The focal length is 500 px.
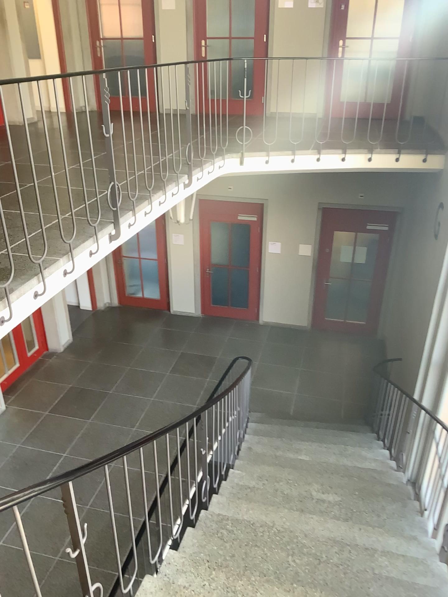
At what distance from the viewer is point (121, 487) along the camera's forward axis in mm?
2160

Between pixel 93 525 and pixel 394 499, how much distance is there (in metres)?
3.08

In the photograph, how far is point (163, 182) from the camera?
398 cm

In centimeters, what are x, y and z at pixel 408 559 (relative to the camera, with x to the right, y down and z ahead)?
(117, 167, 316)

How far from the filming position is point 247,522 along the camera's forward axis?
3.46 metres

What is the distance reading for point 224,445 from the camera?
4602 mm

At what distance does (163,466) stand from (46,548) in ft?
3.17

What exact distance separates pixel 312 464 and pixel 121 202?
3.13 m

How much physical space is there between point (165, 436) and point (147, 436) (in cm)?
21

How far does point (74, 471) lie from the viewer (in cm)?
179

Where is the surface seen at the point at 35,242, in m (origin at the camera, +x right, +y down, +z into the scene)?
(-1.01, -0.29, 2.64)

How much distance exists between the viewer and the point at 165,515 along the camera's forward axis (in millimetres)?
2838

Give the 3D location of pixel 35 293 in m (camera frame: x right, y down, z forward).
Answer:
(-0.98, -0.02, 2.56)

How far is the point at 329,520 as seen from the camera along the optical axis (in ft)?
11.8

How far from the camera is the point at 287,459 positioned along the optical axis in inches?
195

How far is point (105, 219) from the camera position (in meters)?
3.31
